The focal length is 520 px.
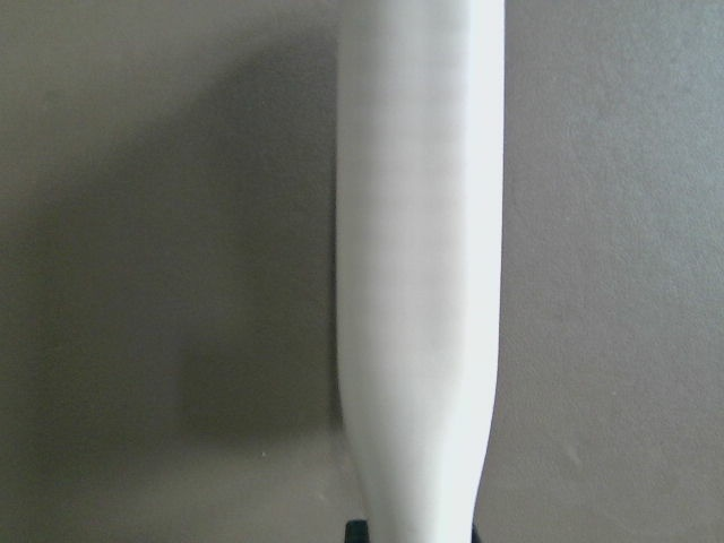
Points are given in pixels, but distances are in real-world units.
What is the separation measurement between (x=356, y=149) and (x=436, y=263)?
0.031 m

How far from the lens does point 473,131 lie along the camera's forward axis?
4.52 inches

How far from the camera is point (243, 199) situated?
0.189m

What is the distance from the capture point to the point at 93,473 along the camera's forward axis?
0.621ft

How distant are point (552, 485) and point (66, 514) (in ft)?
0.580

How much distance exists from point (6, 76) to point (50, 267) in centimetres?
7.1

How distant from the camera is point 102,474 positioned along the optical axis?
7.45 inches

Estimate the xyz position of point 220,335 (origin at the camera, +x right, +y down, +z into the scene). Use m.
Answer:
(-0.052, 0.024, 0.189)

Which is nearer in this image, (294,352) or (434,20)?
(434,20)

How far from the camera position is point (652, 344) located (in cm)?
18.9

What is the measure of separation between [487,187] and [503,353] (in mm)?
90

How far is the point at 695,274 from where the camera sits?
189mm

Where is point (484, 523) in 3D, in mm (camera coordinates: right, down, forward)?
(44, 92, 189)

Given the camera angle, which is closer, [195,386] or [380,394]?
[380,394]

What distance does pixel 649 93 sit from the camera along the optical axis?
0.189 m

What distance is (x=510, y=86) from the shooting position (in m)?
0.188

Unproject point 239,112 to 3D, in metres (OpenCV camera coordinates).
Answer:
(-0.045, -0.057, 0.189)

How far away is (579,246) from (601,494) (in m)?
0.091

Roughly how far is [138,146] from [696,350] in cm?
21.5

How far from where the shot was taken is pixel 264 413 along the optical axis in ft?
0.622

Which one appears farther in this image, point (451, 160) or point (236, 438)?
point (236, 438)
